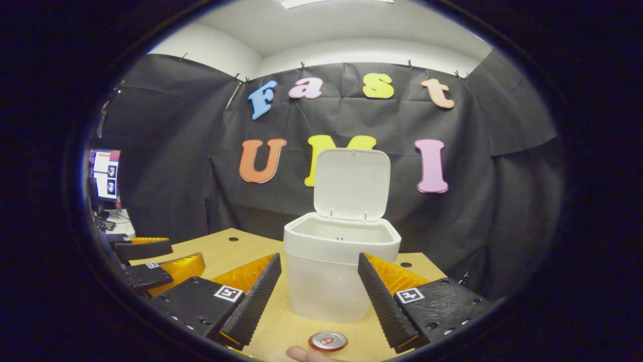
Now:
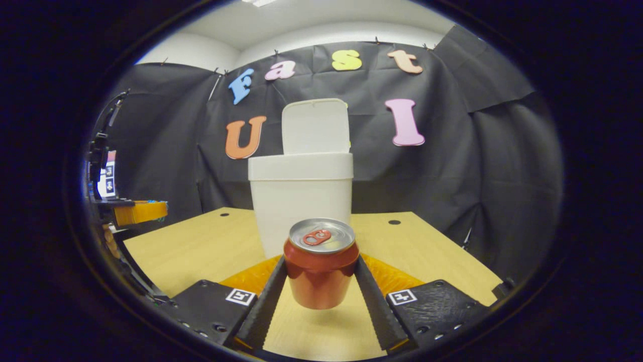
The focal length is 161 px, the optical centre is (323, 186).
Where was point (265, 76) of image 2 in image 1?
[289, 92]
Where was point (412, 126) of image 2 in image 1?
[438, 172]
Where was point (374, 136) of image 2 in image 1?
[400, 179]
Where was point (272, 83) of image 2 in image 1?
[295, 101]
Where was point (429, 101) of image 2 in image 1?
[457, 143]
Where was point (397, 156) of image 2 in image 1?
[419, 202]
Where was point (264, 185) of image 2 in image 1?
[303, 261]
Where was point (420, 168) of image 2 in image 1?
[437, 213]
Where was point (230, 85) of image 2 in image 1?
[250, 96]
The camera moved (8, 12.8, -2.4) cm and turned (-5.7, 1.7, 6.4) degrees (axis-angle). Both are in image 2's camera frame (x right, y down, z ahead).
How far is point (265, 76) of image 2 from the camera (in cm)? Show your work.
Same point in image 1: (289, 92)
Lens distortion: too large to triangulate
Estimated depth ~ 83.9 cm
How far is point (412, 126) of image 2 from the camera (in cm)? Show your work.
Same point in image 1: (438, 172)
Lens distortion: too large to triangulate
Estimated depth ~ 66.3 cm
